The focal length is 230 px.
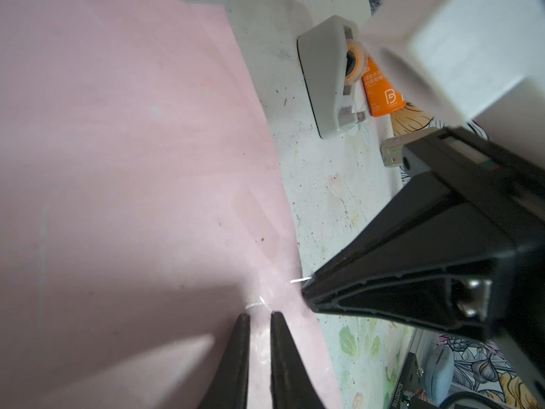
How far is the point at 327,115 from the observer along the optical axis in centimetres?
27.6

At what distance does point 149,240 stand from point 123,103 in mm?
36

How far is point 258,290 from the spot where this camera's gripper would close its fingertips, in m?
0.014

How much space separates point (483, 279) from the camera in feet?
0.279

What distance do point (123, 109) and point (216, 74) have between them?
40 mm

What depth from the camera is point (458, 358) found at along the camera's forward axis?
632 mm

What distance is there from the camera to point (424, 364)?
52.6 centimetres

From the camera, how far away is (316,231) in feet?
0.896

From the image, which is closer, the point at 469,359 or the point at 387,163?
the point at 387,163

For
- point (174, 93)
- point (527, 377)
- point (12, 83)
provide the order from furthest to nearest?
point (527, 377), point (174, 93), point (12, 83)

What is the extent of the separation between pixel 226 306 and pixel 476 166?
11.5 cm

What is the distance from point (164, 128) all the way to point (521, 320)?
0.148 metres

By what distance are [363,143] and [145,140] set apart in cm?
38.4

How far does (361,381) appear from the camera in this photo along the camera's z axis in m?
0.328

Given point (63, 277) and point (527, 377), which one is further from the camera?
point (527, 377)

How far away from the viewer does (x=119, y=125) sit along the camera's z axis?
59mm

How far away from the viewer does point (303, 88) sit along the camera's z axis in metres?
0.273

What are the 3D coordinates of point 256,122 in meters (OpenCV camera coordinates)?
(-0.007, -0.035, 0.102)

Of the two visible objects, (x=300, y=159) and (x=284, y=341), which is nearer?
(x=284, y=341)

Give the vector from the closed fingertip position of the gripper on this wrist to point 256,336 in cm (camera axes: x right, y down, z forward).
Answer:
(-0.2, 0.6, 0.6)

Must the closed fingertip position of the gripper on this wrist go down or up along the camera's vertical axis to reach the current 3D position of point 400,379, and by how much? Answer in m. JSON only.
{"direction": "down", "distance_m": 0.230}

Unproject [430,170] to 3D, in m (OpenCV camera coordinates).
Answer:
(0.072, -0.015, 0.108)

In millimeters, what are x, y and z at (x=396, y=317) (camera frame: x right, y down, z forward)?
(61, 52, 119)

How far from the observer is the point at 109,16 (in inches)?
2.32

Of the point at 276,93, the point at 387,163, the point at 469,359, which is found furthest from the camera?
the point at 469,359

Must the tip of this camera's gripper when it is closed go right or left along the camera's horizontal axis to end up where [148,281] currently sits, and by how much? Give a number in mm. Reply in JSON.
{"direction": "left", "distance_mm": 31}
